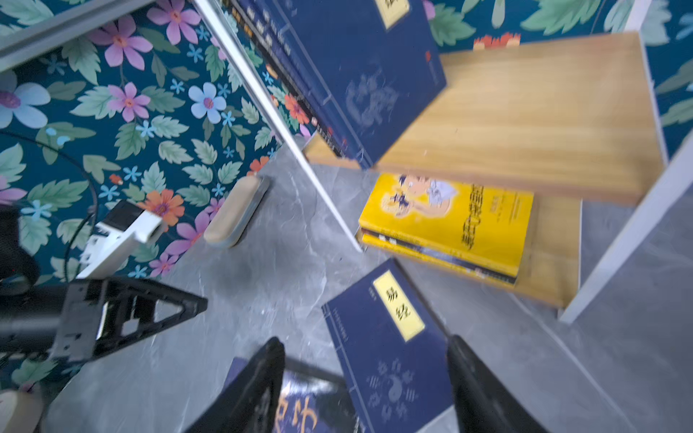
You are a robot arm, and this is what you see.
* **distance from camera to the navy book at (390, 348):** 12.4 inches
* **closest between the point at (318, 148) and the point at (613, 265):** The point at (613, 265)
* **distant one of the point at (338, 256), the point at (596, 53):** The point at (338, 256)
* **distance from camera to the point at (378, 123):** 8.8 inches
